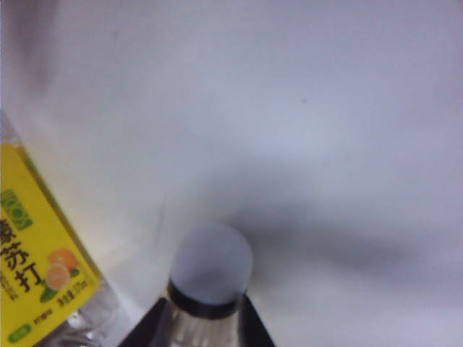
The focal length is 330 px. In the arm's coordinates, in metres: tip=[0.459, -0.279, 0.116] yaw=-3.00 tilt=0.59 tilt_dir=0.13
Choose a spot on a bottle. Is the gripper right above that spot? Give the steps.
Bottle: at (43, 261)
Spot straight below the gripper: (205, 305)
Offset right in the image ≈ -0.090 m
Offset up in the image ≈ -0.029 m, ignoring height (the point only appears above the landing spot because of the viewpoint)
Image right, in the arm's axes = (cos(yaw), sin(yaw)) = (cos(-3.00), sin(-3.00)) = (-0.990, -0.141)
Image up, in the arm's axes = (-sin(yaw), cos(yaw)) = (0.141, -0.990)
Move = offset right × image right + offset up × image up = -0.090 × (-0.990, -0.141) + (-0.029) × (0.141, -0.990) = (0.085, 0.041) m
New position = tip + move = (0.459, -0.279) + (0.085, 0.041) = (0.544, -0.238) m
Length of the move = √(0.085² + 0.041²) = 0.094 m
Lined up (within 0.02 m)? 0.094 ≥ 0.02, so no
